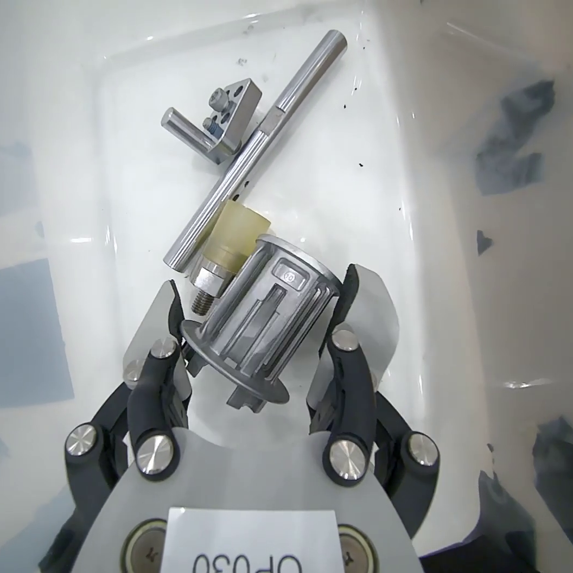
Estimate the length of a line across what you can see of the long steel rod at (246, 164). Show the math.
Real span: about 15.3 cm
Opposite edges: (171, 268), (341, 33)
Span in the image = sqrt((341 - 171)^2 + (268 - 33)^2) = 290 px
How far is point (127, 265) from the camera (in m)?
0.16
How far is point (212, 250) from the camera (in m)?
0.13
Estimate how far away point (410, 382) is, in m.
0.13
